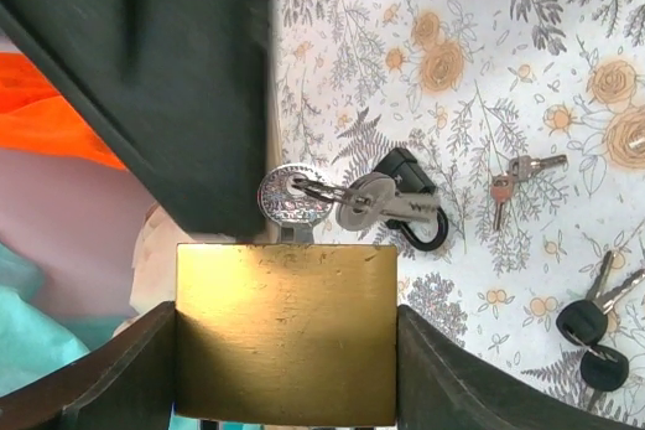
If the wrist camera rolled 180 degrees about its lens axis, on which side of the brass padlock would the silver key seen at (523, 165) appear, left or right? Left
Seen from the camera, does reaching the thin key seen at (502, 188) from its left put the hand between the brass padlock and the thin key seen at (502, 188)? Yes
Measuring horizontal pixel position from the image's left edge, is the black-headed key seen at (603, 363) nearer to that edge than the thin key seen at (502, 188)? No
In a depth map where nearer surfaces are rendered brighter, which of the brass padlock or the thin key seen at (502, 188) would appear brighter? The brass padlock
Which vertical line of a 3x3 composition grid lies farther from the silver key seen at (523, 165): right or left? Left
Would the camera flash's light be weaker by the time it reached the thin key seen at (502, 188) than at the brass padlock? Yes
